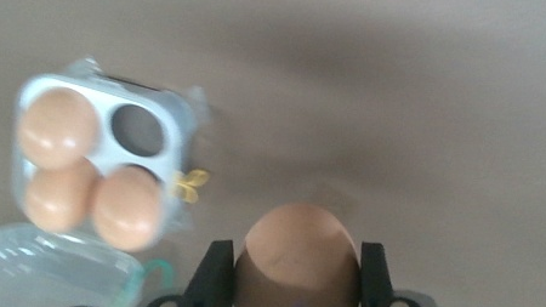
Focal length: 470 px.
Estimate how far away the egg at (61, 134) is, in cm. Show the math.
Physical size: about 4.2 cm
Edges: (35, 100), (79, 158)
Apparent size = sqrt((79 - 35)^2 + (158 - 100)^2) = 73 px
Distance from the camera = focal length * physical size / apparent size = 470 * 4.2 / 73 = 27.0 cm
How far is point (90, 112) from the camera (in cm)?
28.2
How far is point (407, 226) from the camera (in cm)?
30.5
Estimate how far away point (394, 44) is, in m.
0.28
